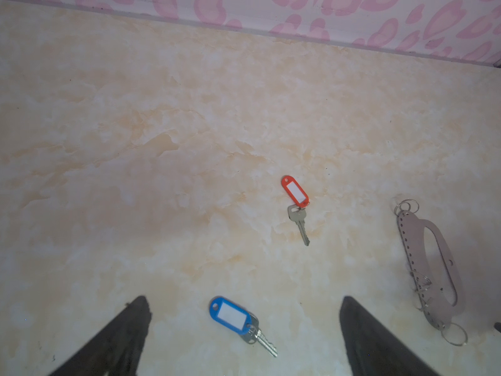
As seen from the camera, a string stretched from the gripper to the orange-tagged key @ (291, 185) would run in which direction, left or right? right
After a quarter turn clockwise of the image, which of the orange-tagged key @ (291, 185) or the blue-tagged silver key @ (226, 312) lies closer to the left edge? the blue-tagged silver key
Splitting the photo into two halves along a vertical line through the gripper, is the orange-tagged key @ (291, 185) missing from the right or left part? left
